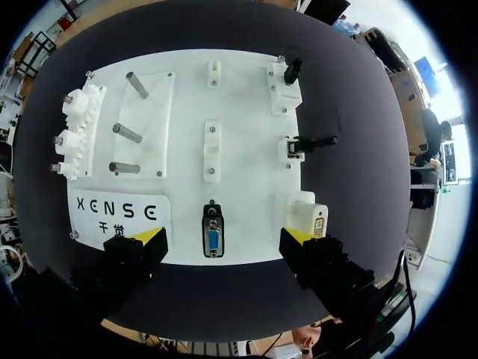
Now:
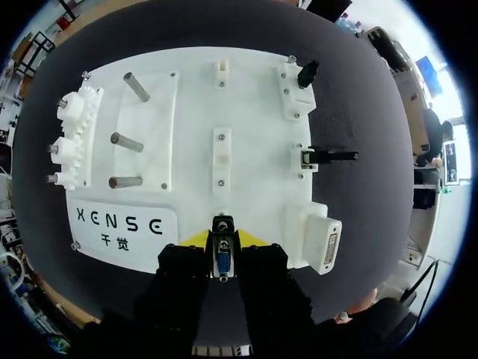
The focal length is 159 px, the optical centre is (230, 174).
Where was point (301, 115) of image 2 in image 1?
[288, 110]
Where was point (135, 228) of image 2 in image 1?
[131, 214]
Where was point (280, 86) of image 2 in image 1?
[268, 84]
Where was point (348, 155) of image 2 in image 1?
[328, 140]
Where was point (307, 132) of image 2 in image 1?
[294, 125]
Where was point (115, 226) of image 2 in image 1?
[112, 214]
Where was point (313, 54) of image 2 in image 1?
[302, 54]
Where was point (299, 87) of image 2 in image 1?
[285, 84]
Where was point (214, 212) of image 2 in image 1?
[205, 199]
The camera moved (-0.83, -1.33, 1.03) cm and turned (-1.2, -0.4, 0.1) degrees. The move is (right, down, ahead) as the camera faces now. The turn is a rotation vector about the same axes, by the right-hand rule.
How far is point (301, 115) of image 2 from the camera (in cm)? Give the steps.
Match in image 1: (288, 110)
Lens distortion: too large to triangulate
Estimated depth ≈ 14.5 cm
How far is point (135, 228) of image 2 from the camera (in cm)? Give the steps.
Match in image 1: (131, 214)
Lens distortion: too large to triangulate
Estimated depth ≈ 12.8 cm
